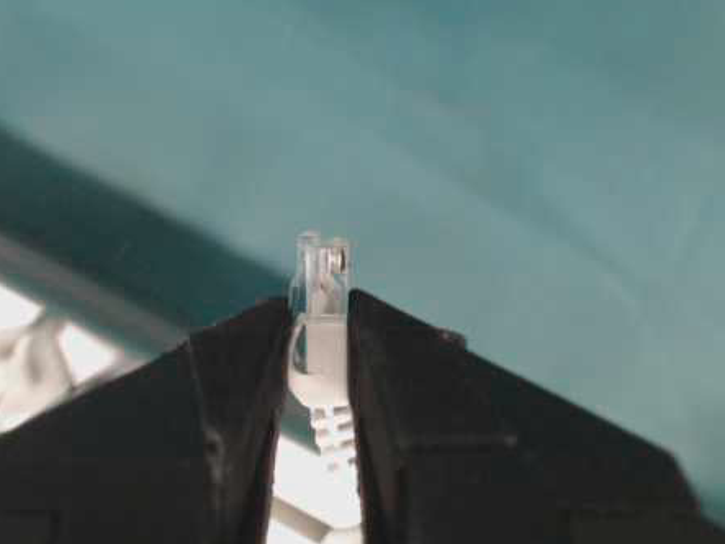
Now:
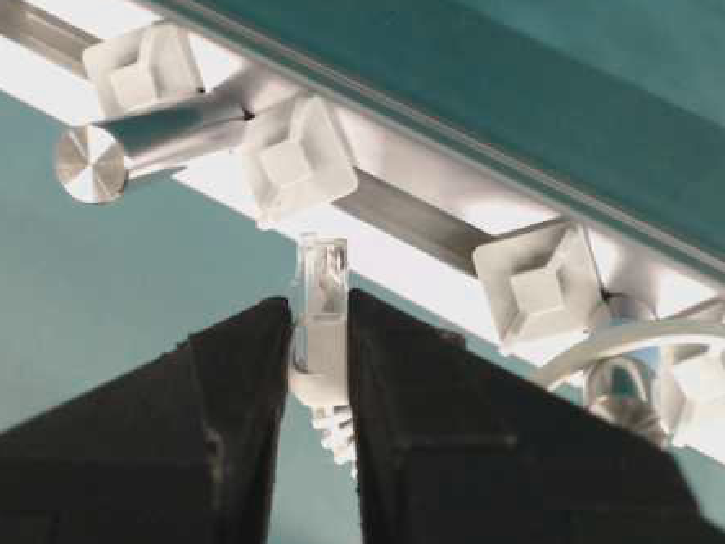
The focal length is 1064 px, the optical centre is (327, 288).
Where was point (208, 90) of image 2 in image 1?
[80, 383]
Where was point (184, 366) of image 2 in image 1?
on the gripper
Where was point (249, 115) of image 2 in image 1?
hidden
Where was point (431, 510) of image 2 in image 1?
on the gripper
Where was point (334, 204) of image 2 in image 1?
hidden
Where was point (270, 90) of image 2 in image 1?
hidden
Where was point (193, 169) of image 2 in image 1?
hidden
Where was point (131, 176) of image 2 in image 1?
out of view
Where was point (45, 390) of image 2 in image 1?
out of view
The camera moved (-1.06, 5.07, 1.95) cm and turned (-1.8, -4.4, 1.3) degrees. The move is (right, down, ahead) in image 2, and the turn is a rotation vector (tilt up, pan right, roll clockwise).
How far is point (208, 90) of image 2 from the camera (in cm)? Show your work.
Match in image 1: (80, 383)
Lens distortion: small
Corrected for the turn = (80, 383) rotated by (1.8, 4.4, -1.3) degrees = (167, 353)
Disparity in y = 353 - 90 = 263 px
Pixels from centre = 353 - 288 = 65 px
Depth = (focal length * move down - pixels from centre * move ahead) / disparity = (1064 * 5.07 - 65 * 1.95) / 263 = (5394.48 - 126.75) / 263 = 5267.73 / 263 = 20.0 cm
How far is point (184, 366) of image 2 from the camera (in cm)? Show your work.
Match in image 1: it moves with the camera, so can't triangulate
Estimated depth ≈ 11.2 cm
